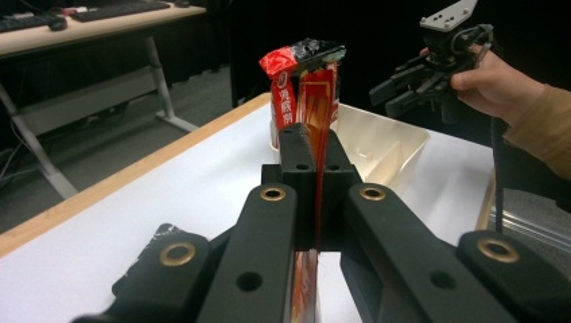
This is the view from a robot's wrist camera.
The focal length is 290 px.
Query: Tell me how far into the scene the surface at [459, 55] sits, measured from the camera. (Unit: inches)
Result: 15.1 in
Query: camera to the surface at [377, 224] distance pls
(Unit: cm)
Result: 6.5 cm
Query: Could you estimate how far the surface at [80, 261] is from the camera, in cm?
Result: 38.6 cm
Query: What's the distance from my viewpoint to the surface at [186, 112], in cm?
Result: 216.3 cm
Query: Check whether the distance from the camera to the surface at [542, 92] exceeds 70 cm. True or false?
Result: false
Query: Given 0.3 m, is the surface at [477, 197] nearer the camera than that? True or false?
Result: false
